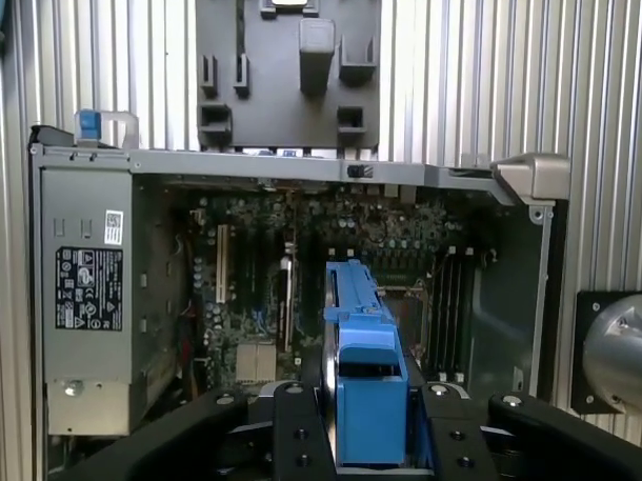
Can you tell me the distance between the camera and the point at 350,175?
31.7 centimetres

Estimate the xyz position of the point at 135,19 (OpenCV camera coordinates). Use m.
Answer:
(-0.208, -0.247, 0.466)

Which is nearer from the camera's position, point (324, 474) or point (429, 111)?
point (324, 474)

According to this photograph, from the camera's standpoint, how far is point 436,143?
0.486 metres

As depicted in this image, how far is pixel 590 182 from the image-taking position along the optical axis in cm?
50.0

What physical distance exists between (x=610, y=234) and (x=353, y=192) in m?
0.333

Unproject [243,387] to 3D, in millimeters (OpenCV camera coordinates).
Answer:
(-89, 170, 478)

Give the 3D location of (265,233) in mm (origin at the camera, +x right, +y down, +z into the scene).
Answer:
(-62, -8, 468)

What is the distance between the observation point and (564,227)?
1.078 ft

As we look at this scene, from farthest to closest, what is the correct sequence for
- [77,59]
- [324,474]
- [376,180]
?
1. [77,59]
2. [376,180]
3. [324,474]

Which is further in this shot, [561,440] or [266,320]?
[266,320]

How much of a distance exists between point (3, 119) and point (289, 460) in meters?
0.551

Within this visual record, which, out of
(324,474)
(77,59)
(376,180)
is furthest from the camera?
(77,59)

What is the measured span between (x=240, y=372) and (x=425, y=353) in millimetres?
215

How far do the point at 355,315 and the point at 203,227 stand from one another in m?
0.350

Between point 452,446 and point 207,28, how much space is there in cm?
49.1

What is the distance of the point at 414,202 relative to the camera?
0.443 m

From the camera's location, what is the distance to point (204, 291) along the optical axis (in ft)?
1.530

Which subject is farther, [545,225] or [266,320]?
[266,320]

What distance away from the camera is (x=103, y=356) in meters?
0.323

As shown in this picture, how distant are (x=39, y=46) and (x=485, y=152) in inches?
20.57

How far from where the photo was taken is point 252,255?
0.468 m

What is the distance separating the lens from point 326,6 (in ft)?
1.521
